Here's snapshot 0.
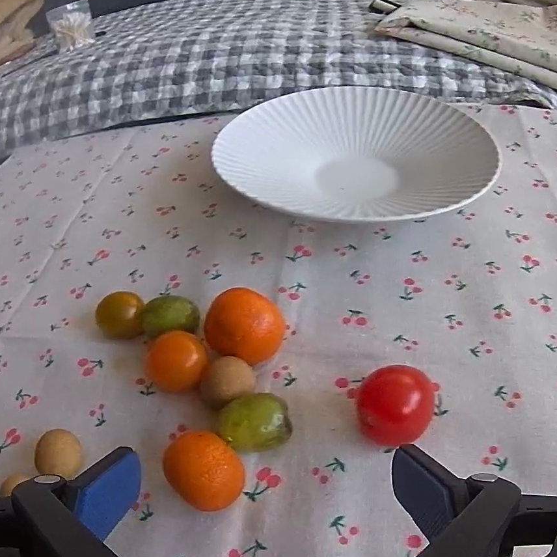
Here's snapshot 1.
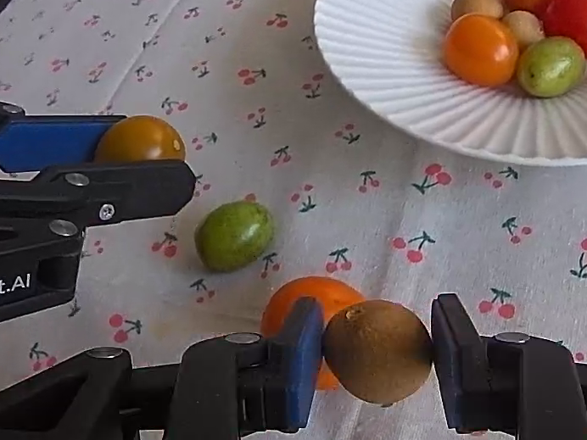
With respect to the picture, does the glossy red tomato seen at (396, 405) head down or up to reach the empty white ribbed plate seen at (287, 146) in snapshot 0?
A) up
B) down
A)
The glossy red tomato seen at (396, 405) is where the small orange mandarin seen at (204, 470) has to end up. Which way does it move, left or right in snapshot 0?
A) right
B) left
A)
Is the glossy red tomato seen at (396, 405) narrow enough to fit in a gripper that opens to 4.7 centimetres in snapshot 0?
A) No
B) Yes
B)
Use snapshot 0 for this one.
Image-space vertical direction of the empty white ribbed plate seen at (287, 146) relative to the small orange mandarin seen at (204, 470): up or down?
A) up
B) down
A)
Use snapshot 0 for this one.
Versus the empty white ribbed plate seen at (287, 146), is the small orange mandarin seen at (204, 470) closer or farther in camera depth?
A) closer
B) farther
A)
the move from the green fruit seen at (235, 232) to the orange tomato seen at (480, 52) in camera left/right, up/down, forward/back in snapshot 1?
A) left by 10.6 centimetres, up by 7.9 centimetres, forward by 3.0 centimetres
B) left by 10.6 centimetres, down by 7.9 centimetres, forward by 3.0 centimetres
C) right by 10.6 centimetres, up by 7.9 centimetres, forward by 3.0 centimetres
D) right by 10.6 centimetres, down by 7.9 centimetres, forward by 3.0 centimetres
C)
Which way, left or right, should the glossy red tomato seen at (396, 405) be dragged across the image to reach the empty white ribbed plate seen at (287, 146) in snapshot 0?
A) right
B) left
B)
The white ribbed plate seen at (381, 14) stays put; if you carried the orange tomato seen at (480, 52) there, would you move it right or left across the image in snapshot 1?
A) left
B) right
A)
